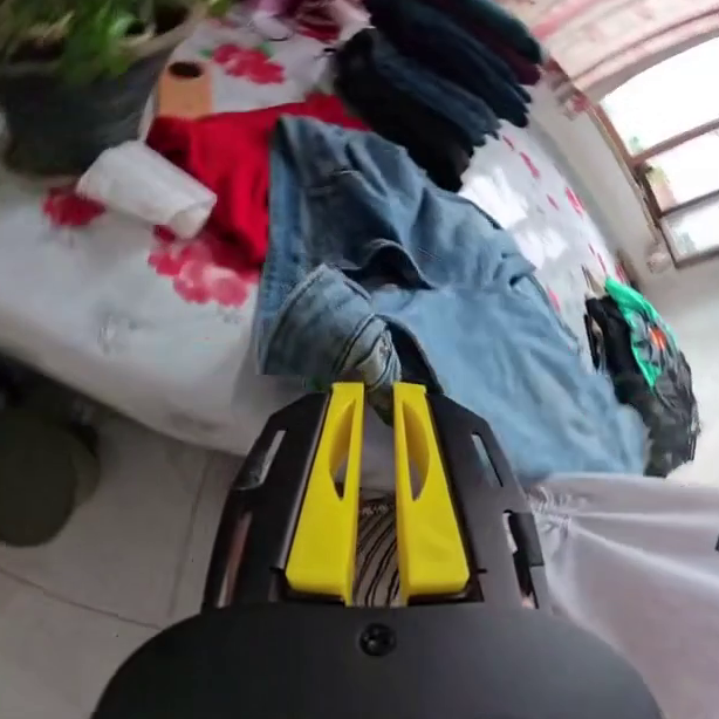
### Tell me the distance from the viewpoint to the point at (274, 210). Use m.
Looks like 0.349 m.

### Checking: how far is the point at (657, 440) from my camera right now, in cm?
Maybe 74.6 cm.

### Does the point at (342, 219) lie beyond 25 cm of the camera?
yes

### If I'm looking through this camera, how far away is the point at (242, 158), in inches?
That's 13.1 in.

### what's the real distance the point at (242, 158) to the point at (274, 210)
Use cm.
They're about 7.7 cm apart.

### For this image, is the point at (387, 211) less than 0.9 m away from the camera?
yes

